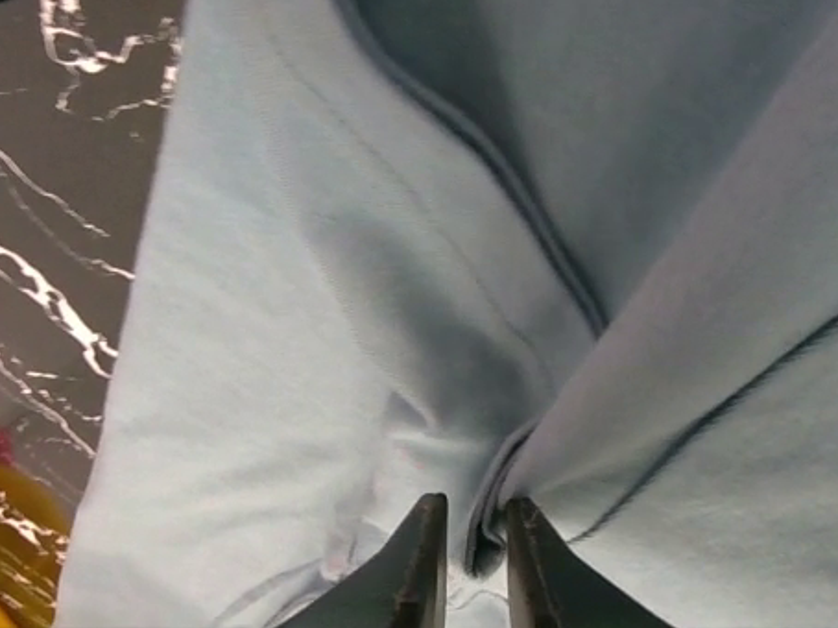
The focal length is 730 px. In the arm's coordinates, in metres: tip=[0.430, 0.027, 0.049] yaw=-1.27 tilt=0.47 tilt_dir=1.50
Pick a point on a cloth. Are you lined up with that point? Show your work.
Cloth: pixel (683, 257)
Going straight down, the gripper lands at: (515, 449)
Gap right in the picture ≈ 0.028 m
Gap up in the picture ≈ 0.049 m
Picture right, in the arm's axes = (cos(yaw), sin(yaw)) = (cos(-1.27), sin(-1.27)) = (0.296, -0.955)
Picture up, in the arm's axes = (-sin(yaw), cos(yaw)) = (0.955, 0.296)
Move = gap right × picture right + gap up × picture up = 0.028 × (0.296, -0.955) + 0.049 × (0.955, 0.296) = (0.055, -0.012) m
New position = tip + move = (0.430, 0.027) + (0.055, -0.012) = (0.485, 0.015) m
Distance to move = √(0.055² + (-0.012)²) = 0.056 m
Lined up (within 0.02 m)? 0.056 ≥ 0.02, so no
